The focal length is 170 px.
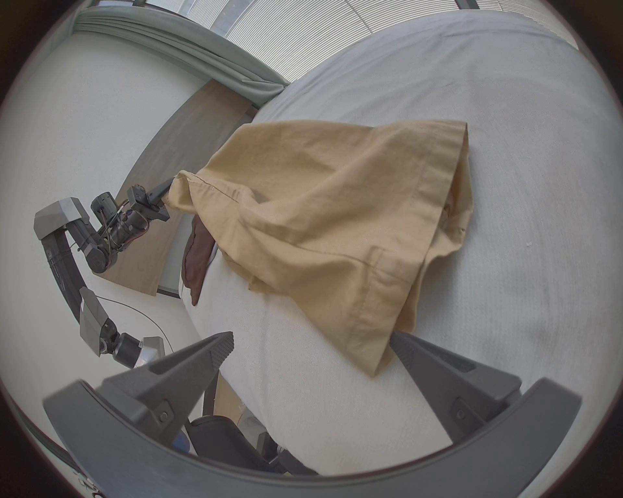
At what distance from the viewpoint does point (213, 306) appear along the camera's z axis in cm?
32.6

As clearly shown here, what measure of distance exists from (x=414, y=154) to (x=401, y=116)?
0.423ft

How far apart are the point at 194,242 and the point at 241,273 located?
14.41 inches

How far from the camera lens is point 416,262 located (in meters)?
0.076

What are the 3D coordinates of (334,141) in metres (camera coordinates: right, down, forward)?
(0.024, -0.110, 0.153)

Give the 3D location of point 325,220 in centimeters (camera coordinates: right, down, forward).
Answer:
(0.9, -1.8, 10.5)

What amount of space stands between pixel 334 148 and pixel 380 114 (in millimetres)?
116

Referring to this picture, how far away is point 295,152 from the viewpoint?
0.173 meters

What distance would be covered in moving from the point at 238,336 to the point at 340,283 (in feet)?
0.696

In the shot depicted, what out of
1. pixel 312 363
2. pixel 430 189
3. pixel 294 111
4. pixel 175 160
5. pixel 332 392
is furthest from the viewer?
pixel 175 160

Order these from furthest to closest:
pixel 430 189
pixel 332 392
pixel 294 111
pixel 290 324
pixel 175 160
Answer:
1. pixel 175 160
2. pixel 294 111
3. pixel 290 324
4. pixel 332 392
5. pixel 430 189

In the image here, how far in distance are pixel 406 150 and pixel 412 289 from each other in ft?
0.290

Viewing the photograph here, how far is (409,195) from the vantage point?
9.2 centimetres

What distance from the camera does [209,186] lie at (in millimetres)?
213

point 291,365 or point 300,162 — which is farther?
point 300,162

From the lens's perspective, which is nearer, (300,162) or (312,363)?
(312,363)

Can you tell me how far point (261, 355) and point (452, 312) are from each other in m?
0.202

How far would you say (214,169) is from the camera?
23.4 cm

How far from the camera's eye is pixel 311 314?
12.2 centimetres

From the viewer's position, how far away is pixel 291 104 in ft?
1.673

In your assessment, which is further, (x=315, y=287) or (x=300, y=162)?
(x=300, y=162)

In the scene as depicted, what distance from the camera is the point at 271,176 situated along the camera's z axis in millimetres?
195

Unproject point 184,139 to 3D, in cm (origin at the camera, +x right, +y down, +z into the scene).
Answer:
(-76.1, -65.8, 74.8)
